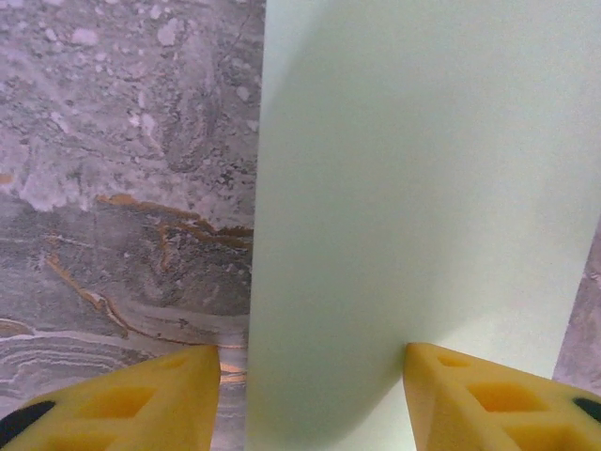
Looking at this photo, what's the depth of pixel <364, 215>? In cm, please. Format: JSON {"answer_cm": 9.2}
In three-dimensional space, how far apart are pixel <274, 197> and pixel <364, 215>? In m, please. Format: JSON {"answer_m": 0.023}
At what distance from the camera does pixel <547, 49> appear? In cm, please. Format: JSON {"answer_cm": 8.8}
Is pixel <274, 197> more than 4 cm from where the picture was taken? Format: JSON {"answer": true}
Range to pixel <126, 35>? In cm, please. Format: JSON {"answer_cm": 7.2}
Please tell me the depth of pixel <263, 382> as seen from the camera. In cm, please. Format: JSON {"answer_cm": 10.2}
